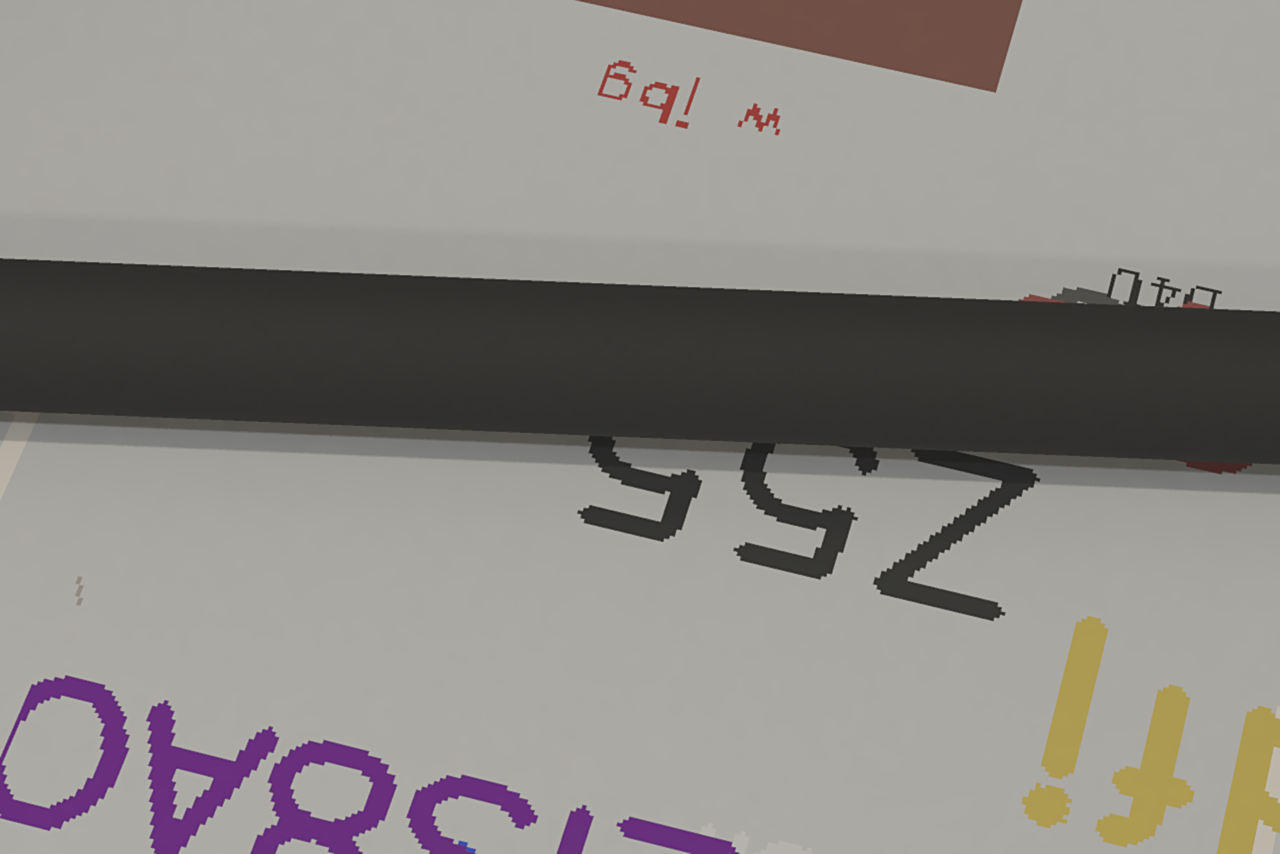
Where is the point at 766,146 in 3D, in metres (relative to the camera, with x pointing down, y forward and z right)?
(-0.048, 0.654, 0.022)

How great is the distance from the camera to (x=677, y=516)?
0.610 m

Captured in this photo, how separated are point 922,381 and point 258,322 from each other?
4.15 inches

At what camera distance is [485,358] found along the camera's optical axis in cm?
59.9

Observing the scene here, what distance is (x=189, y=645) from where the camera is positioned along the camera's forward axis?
594 millimetres

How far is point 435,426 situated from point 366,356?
0.018 meters

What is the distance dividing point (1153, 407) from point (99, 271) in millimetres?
169

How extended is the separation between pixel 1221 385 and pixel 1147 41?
9.5 cm

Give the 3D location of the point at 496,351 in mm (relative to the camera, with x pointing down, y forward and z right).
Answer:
(-12, 599, -23)

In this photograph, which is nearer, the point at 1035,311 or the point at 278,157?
the point at 1035,311

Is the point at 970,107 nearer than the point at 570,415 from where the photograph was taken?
No

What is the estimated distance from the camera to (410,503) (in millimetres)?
610

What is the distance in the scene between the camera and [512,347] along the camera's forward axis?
0.599 m

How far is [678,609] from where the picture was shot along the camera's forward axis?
60.0 cm

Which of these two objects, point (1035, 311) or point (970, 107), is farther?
point (970, 107)

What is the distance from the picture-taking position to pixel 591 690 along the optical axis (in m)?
0.591

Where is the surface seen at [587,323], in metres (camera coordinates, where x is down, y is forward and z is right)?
(-0.016, 0.600, -0.008)

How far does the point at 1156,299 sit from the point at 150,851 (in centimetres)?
19.3

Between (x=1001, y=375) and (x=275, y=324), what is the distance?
115 millimetres

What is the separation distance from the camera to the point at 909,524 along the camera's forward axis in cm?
61.0

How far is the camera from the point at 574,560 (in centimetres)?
60.5
